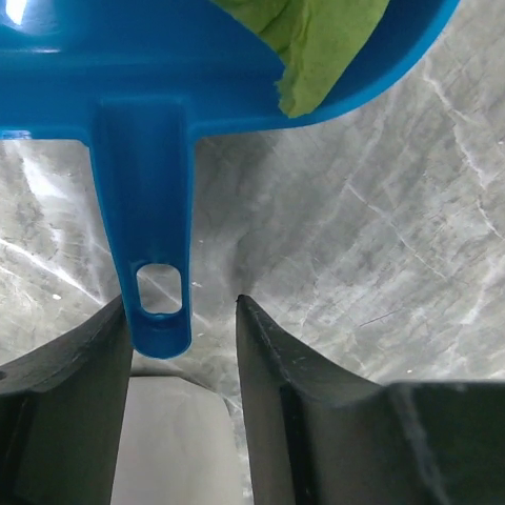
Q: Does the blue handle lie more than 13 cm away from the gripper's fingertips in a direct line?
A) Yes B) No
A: B
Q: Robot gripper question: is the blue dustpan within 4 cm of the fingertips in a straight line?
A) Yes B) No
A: B
